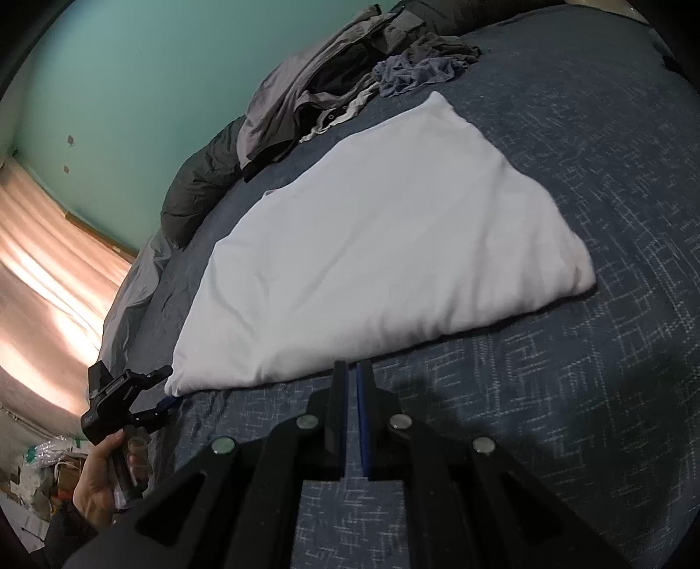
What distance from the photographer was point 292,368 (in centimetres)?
18.8

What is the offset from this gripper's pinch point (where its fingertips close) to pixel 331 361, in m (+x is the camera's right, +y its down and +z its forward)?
(-0.012, 0.005, 0.040)

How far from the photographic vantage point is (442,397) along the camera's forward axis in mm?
121

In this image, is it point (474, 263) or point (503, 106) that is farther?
point (503, 106)

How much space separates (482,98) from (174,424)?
1.933 feet

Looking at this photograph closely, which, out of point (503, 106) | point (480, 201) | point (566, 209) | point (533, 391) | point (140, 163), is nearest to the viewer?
point (533, 391)

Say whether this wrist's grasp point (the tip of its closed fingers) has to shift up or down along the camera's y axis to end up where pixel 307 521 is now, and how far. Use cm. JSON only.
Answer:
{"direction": "down", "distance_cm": 9.4}

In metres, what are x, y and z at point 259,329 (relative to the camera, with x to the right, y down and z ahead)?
(-0.085, 0.029, 0.242)

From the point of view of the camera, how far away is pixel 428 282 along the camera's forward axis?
0.457 ft

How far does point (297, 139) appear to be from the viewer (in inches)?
22.72

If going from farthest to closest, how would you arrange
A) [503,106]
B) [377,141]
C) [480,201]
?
1. [377,141]
2. [503,106]
3. [480,201]

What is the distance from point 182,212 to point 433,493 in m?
1.134

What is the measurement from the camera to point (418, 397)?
13.0cm

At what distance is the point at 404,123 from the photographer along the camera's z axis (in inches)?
10.45

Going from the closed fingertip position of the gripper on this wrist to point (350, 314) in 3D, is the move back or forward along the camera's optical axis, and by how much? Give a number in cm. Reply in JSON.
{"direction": "forward", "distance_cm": 3.8}

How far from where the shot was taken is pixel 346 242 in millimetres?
218

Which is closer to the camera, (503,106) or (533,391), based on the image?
(533,391)

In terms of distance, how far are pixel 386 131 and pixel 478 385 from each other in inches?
11.84

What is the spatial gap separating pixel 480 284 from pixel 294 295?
156 mm

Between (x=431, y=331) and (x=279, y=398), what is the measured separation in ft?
0.430

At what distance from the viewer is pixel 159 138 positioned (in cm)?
95.2

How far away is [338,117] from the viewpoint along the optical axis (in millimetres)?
499

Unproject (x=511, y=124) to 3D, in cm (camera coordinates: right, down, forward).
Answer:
(14.6, -15.6, 16.9)

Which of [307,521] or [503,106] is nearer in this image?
[307,521]

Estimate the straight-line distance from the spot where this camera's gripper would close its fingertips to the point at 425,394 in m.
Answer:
0.041

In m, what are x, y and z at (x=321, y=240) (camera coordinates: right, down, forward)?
(-0.026, -0.054, 0.247)

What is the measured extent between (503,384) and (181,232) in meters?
1.140
